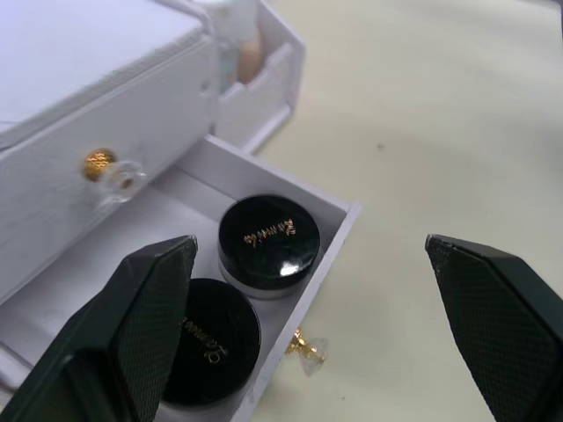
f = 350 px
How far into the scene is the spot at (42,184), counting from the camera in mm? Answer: 104
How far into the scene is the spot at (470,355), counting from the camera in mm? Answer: 81
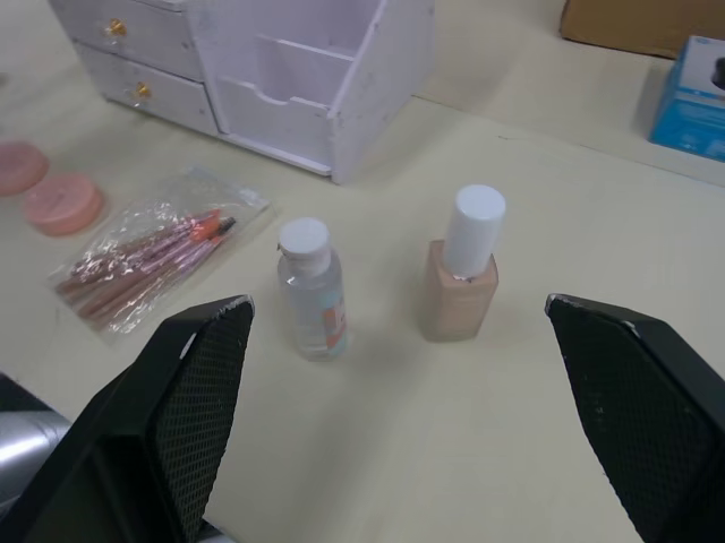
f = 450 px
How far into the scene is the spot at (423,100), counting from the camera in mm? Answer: 437
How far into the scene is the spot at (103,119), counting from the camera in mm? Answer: 432
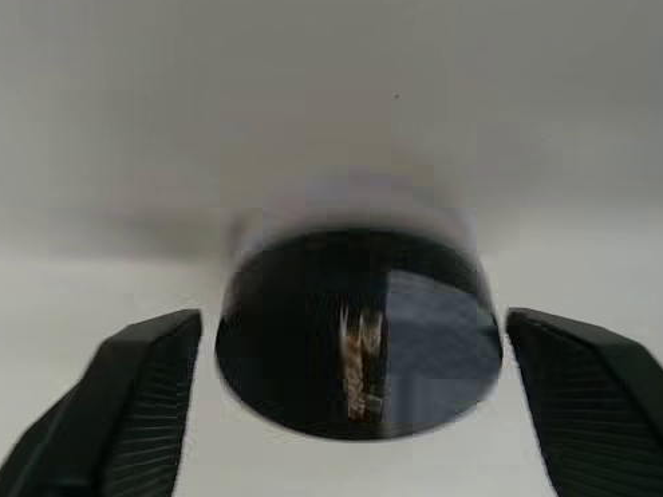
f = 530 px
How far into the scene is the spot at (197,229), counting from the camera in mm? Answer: 111
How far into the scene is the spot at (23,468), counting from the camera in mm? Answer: 55
